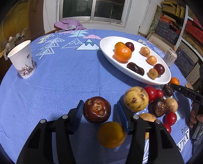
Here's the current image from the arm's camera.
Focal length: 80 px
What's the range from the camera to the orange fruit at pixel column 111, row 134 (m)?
0.074

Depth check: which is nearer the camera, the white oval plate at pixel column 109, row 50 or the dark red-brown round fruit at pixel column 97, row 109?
dark red-brown round fruit

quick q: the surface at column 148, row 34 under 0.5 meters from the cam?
Nope

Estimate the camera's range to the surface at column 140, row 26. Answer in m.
1.024

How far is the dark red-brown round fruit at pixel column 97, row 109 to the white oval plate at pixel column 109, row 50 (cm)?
19.1

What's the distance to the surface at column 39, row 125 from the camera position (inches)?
2.0

